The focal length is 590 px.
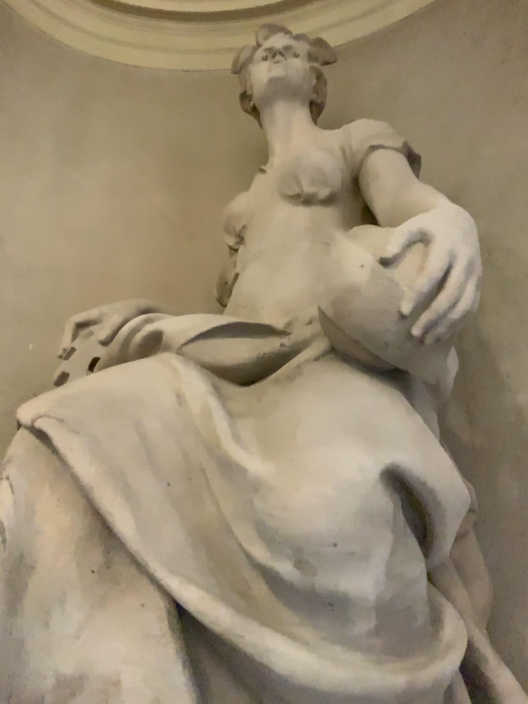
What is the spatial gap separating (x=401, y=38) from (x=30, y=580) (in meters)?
3.15

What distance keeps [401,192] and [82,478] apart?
125 centimetres

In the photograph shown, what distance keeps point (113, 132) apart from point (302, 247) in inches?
73.0

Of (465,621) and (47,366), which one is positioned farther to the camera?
(47,366)

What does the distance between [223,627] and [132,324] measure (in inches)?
36.8

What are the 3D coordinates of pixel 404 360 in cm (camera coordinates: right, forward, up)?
(31, 131, -2)

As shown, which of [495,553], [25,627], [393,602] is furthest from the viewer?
[495,553]

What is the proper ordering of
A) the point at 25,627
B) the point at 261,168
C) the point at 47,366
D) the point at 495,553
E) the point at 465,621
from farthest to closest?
1. the point at 261,168
2. the point at 47,366
3. the point at 495,553
4. the point at 465,621
5. the point at 25,627

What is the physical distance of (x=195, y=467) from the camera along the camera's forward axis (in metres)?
1.29

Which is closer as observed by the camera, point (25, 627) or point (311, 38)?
point (25, 627)

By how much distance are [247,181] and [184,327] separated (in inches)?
71.1

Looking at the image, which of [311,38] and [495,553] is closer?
[495,553]

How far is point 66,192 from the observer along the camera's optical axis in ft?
9.95

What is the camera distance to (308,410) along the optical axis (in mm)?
1200

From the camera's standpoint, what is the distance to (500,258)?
235 centimetres

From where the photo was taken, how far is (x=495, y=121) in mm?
2566

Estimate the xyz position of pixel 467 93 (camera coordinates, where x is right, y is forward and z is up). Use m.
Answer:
(0.93, 2.72, 1.18)

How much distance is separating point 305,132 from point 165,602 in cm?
191

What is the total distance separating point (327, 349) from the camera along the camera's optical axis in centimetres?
148

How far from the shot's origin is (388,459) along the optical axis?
1.12 m

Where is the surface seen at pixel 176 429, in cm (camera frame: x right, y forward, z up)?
(-20, 133, -18)

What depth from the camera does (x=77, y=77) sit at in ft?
11.0

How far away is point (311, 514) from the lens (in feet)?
3.39
